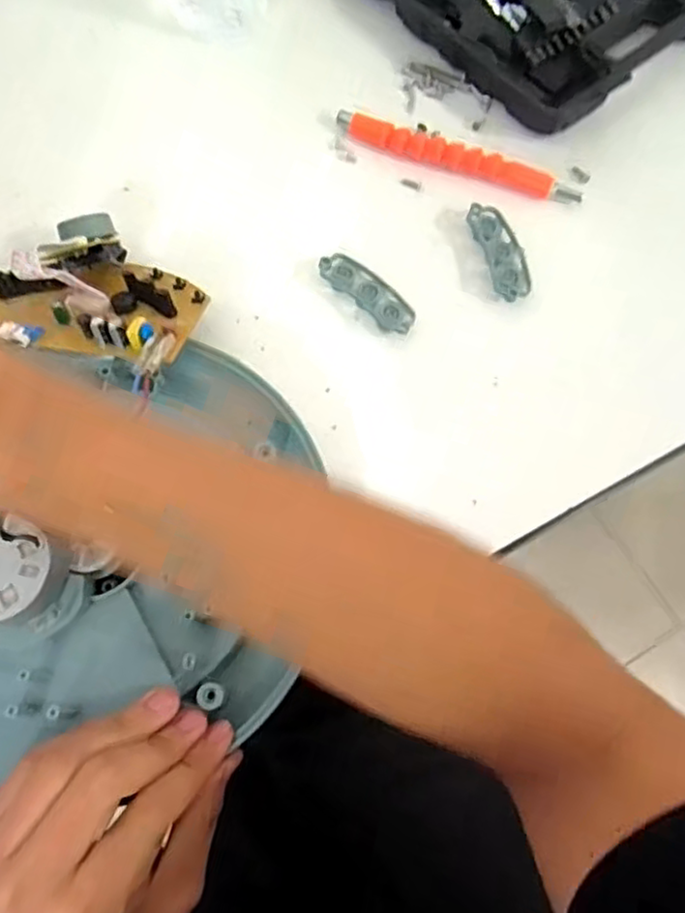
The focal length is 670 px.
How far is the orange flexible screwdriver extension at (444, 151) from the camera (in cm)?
44.9
